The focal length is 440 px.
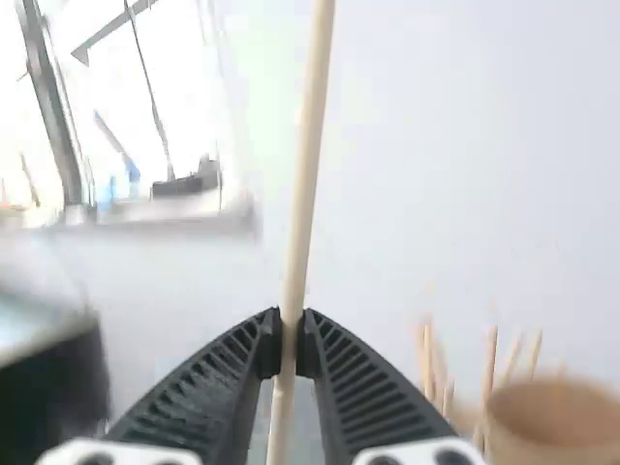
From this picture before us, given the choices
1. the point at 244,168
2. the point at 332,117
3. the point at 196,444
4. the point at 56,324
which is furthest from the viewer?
the point at 56,324

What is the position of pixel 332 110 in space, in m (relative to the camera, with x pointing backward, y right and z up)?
(-0.530, 0.016, 0.148)

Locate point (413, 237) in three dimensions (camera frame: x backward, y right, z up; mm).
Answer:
(-514, 110, -6)

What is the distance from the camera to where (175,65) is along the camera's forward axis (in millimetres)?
742

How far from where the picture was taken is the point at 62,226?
3.831 feet

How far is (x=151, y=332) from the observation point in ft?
3.367

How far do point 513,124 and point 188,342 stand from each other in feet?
2.535

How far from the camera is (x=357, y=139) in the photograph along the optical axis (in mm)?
520

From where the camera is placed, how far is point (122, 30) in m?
0.819

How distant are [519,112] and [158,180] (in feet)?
2.261

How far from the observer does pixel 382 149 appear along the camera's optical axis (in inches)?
19.90

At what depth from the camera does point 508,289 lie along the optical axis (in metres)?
0.464

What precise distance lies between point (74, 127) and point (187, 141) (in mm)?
435

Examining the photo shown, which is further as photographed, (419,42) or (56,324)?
(56,324)

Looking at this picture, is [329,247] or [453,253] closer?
[453,253]

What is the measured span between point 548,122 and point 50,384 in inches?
53.75

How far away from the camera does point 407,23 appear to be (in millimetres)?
446
